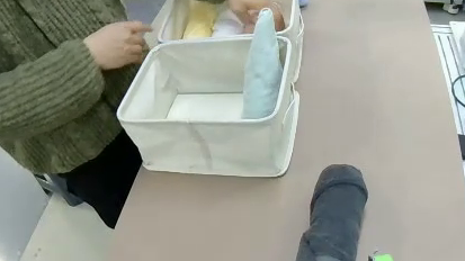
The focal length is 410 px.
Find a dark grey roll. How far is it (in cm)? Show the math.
Position in the image: (329, 232)
Edges: (308, 227), (358, 239)
Size in pixels = √((358 - 308)² + (239 - 227)²) = 51 px
Actual size ≈ 7.2 cm
Depth = focal length · actual size / size in pixels = 410 · 7.2 / 51 = 57.9 cm
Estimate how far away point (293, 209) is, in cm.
64.9
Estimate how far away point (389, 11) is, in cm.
93.0
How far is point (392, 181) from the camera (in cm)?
63.5
